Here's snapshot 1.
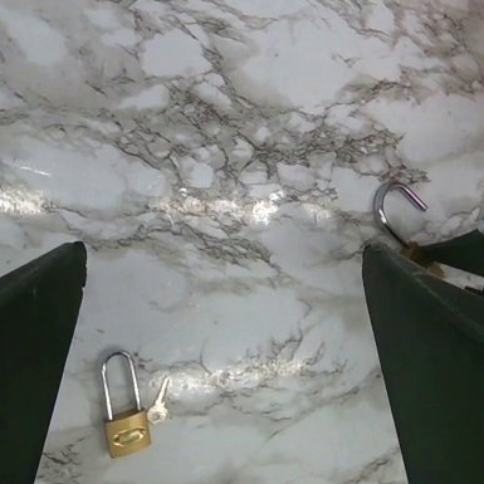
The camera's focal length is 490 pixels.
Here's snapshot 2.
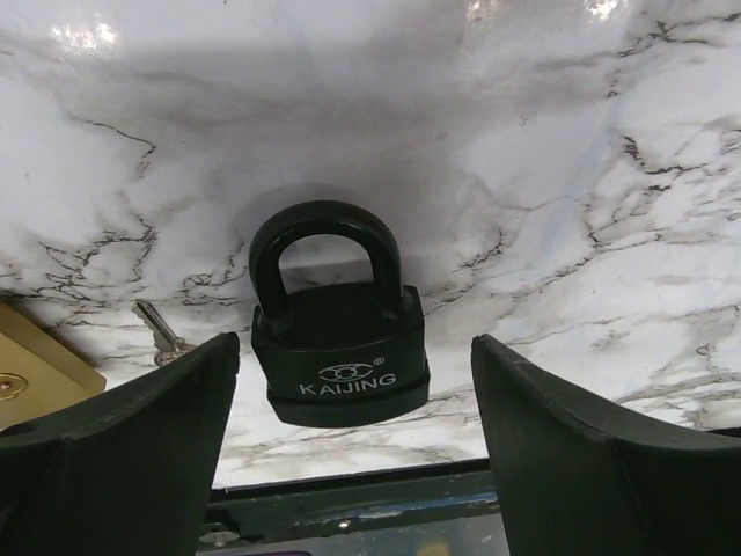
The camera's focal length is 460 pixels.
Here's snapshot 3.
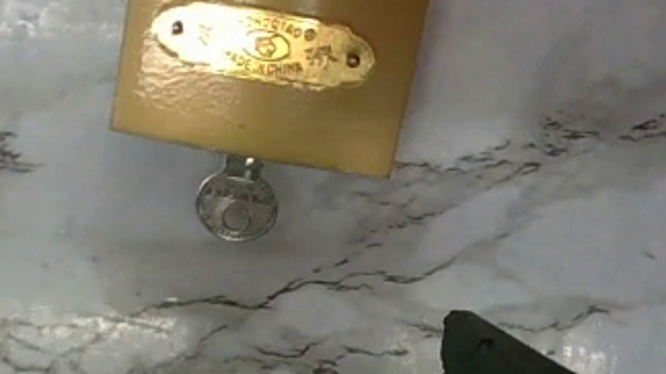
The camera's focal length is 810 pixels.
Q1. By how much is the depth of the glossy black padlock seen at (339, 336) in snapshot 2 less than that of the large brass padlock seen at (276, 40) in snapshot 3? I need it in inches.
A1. 1.8 in

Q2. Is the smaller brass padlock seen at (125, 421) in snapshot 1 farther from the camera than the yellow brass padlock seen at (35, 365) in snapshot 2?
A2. Yes

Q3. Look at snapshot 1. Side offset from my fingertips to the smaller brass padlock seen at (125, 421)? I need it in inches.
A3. Left: 3.1 in

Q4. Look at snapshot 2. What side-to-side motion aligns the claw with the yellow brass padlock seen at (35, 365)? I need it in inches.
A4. Left: 3.9 in

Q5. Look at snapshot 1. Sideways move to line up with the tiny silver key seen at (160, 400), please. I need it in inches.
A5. Left: 2.2 in

